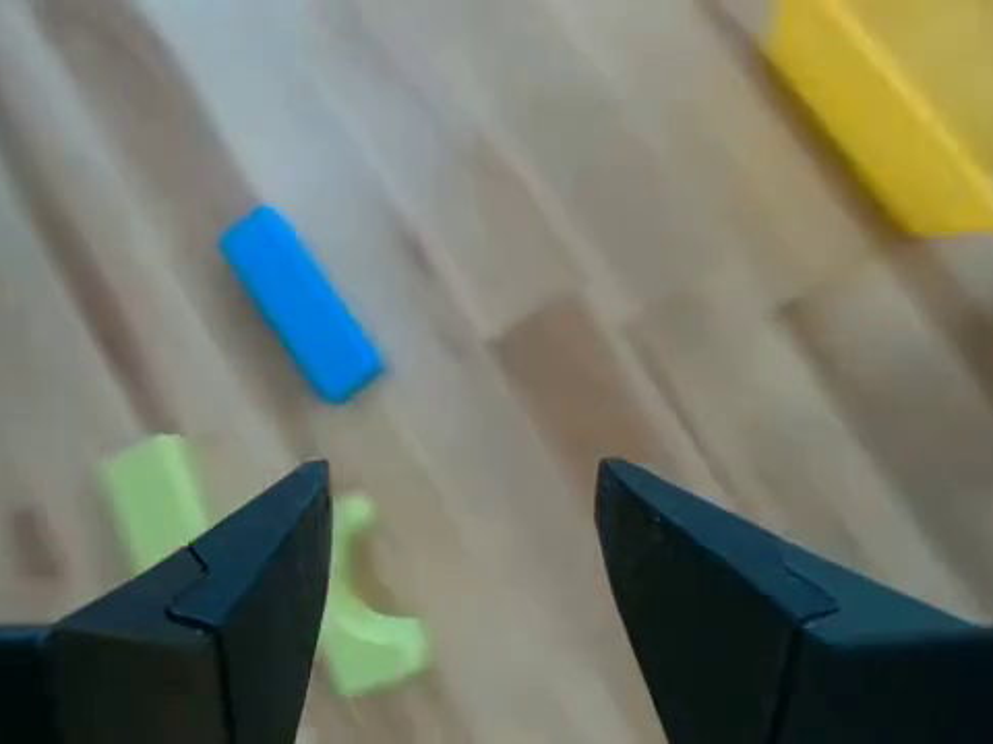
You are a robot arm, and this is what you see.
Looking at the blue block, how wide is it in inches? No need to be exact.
1 in.
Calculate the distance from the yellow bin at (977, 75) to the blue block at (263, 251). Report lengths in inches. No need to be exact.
10 in.
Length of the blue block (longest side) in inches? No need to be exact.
3 in.
